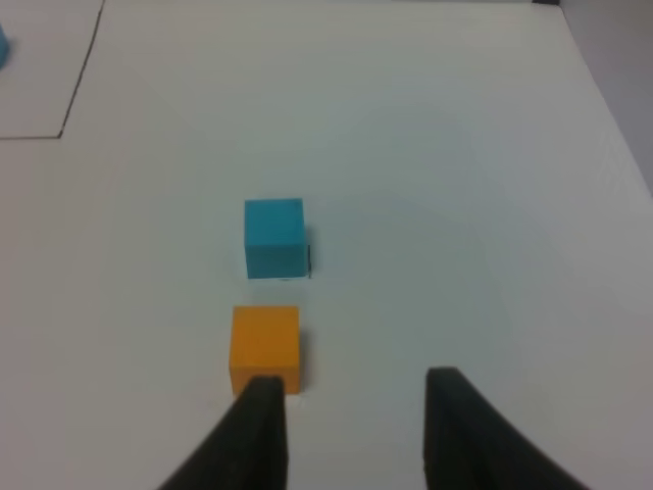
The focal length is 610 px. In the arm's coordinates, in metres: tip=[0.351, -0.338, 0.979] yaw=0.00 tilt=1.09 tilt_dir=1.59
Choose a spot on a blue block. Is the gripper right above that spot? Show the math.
Blue block: pixel (275, 234)
Going straight down, the gripper lands: below the image
Gap right in the image ≈ -0.042 m
Gap up in the image ≈ 0.214 m
Image right, in the arm's axes = (cos(yaw), sin(yaw)) = (cos(0.00), sin(0.00)) = (1.000, 0.000)
Image up, in the arm's axes = (-sin(yaw), cos(yaw)) = (0.000, 1.000)
Move = gap right · image right + gap up · image up = -0.042 · (1.000, 0.000) + 0.214 · (0.000, 1.000) = (-0.042, 0.214) m
New position = tip + move = (0.351, -0.338) + (-0.042, 0.214) = (0.309, -0.124) m
Length of the move = √((-0.042)² + 0.214²) = 0.218 m
Lined up (within 0.02 m)? 0.218 ≥ 0.02, so no
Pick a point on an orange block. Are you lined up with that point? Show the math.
Orange block: pixel (263, 331)
Going straight down, the gripper lands: below the image
Gap right in the image ≈ -0.046 m
Gap up in the image ≈ 0.142 m
Image right, in the arm's axes = (cos(yaw), sin(yaw)) = (cos(0.00), sin(0.00)) = (1.000, 0.000)
Image up, in the arm's axes = (-sin(yaw), cos(yaw)) = (0.000, 1.000)
Move = gap right · image right + gap up · image up = -0.046 · (1.000, 0.000) + 0.142 · (0.000, 1.000) = (-0.046, 0.142) m
New position = tip + move = (0.351, -0.338) + (-0.046, 0.142) = (0.305, -0.196) m
Length of the move = √((-0.046)² + 0.142²) = 0.149 m
Lined up (within 0.02 m)? 0.149 ≥ 0.02, so no
